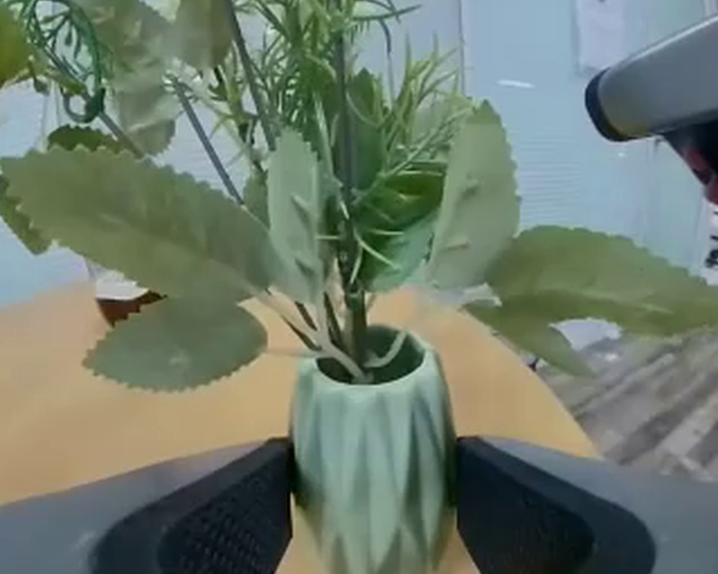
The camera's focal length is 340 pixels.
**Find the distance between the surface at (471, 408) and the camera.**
23.5 cm

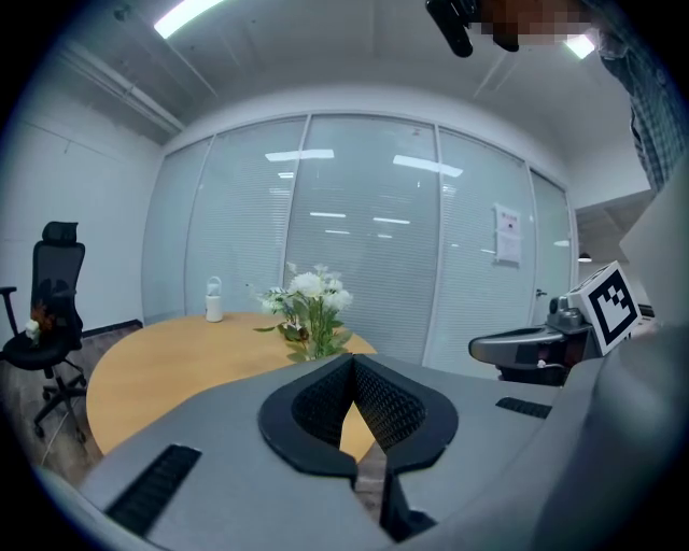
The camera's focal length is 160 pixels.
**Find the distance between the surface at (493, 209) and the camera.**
101.7 cm

